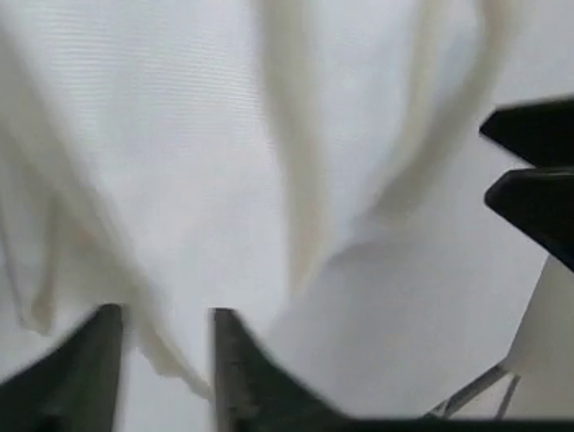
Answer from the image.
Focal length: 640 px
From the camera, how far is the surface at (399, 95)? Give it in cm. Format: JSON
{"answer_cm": 34.0}
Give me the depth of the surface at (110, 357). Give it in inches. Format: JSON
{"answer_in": 4.6}
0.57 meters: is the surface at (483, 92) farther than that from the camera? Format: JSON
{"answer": false}
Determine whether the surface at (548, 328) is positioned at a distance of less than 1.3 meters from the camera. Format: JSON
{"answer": true}
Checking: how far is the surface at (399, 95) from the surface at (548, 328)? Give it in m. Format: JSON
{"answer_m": 0.534}
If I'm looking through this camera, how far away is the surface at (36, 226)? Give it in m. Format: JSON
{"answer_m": 0.189}
